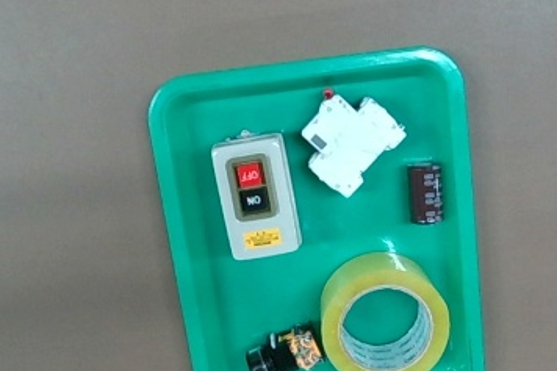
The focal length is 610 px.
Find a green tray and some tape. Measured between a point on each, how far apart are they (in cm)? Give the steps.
Green tray: at (235, 302), depth ≈ 56.7 cm
Tape: at (374, 365), depth ≈ 53.8 cm
Offset in the image plane ≈ 13.7 cm
Depth offset = 56.7 − 53.8 = 2.9 cm
Distance = √(offset in the image plane² + depth offset²) = √(13.7² + 2.9²) = 14.0 cm
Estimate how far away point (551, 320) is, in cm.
58.0
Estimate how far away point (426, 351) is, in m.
0.526
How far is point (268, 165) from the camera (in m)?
0.490
